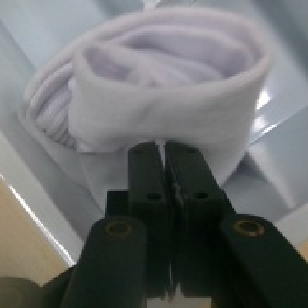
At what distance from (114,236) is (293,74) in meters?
0.140

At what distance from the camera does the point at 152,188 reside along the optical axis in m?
0.082

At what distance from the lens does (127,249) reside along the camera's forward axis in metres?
0.064

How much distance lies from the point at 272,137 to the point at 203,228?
103 mm

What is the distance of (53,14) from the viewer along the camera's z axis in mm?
170

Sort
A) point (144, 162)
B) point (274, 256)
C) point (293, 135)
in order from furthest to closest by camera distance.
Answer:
point (293, 135)
point (144, 162)
point (274, 256)

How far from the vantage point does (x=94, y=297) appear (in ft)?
0.172

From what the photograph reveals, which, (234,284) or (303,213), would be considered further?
(303,213)

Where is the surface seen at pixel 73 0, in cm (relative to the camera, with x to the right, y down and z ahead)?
(-3.9, -7.4, 16.9)

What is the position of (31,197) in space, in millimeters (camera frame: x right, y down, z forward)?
(-36, 13, 104)

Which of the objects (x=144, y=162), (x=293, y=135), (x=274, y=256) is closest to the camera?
(x=274, y=256)

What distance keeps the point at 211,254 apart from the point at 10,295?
42 millimetres

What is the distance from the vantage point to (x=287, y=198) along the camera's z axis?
113 mm

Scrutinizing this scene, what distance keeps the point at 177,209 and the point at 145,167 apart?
0.015 metres

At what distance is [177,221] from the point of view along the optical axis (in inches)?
3.23

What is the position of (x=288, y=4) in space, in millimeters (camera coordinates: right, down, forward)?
(61, -69, 167)

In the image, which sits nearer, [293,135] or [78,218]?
[78,218]

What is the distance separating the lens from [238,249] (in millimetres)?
64

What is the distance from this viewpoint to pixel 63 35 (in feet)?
0.563

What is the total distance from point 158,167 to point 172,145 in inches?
0.65

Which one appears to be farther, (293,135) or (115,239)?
(293,135)

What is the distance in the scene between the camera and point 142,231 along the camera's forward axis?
6.9 centimetres
